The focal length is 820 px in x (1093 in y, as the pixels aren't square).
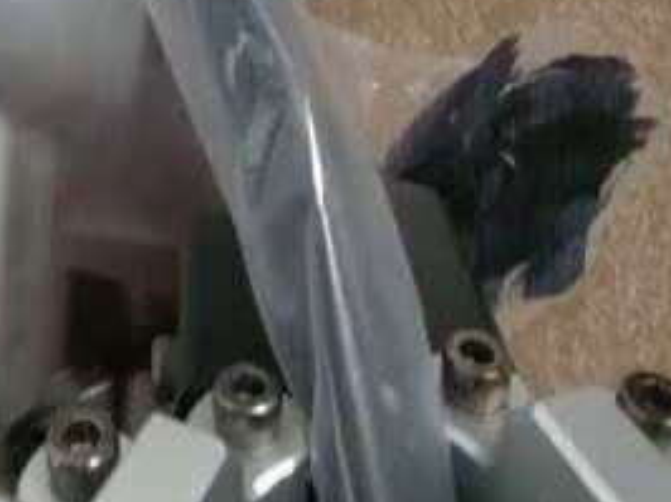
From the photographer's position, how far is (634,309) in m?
0.425

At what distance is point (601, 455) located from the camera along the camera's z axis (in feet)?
0.267

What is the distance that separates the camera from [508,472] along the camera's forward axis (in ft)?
0.298

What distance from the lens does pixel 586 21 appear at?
0.470 m
